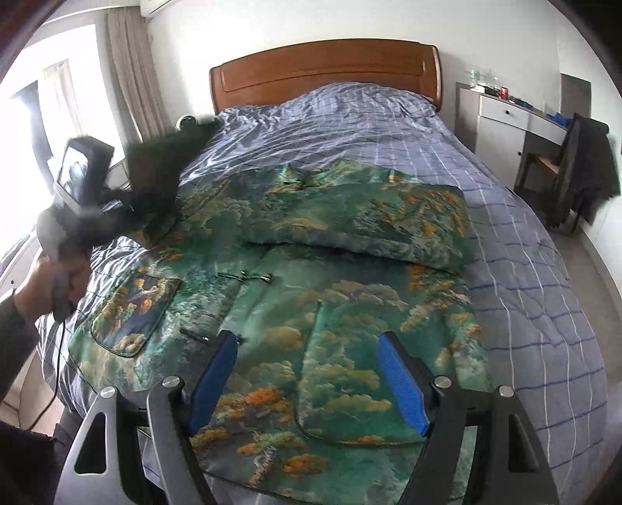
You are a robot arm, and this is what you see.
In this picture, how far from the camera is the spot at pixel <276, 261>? 30.5 cm
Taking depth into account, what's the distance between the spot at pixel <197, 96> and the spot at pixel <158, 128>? 54.3 cm
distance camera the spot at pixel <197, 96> 172.0 cm
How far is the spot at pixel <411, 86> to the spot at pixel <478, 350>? 183.2 cm
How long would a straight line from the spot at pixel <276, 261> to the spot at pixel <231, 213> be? 19.3 cm
